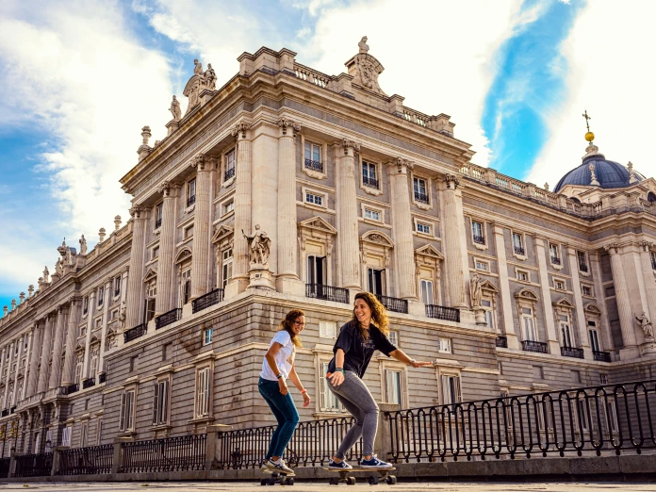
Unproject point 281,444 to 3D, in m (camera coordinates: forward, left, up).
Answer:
(9.34, 0.65, -2.77)

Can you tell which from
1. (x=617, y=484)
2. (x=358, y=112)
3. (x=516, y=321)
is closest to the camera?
(x=617, y=484)

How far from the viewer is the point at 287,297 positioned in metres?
26.5

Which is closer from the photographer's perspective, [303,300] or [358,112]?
[303,300]

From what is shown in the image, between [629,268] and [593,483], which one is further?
[629,268]

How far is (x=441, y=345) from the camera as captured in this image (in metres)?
31.1

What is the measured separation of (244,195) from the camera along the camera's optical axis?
94.1ft

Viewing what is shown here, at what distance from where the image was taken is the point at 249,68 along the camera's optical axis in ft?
101

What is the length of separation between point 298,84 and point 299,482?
2044cm

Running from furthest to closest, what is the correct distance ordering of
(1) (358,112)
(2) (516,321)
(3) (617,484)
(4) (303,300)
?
(2) (516,321), (1) (358,112), (4) (303,300), (3) (617,484)

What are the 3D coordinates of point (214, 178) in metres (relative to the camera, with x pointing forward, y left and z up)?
(32.17, 5.46, 3.24)

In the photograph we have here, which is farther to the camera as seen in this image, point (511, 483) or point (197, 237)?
point (197, 237)

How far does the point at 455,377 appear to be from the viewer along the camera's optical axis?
101 feet

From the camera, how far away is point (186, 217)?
1323 inches

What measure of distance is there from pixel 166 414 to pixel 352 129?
1562 centimetres

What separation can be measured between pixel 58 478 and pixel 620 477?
73.9 feet

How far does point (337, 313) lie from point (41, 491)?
2075 cm

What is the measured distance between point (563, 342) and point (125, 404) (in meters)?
26.7

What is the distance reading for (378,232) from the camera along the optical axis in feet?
103

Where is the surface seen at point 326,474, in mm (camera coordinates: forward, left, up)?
(12775, 27, -4375)

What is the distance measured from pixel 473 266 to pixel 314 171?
1375cm

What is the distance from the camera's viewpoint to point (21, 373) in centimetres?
6277

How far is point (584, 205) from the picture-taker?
4794cm
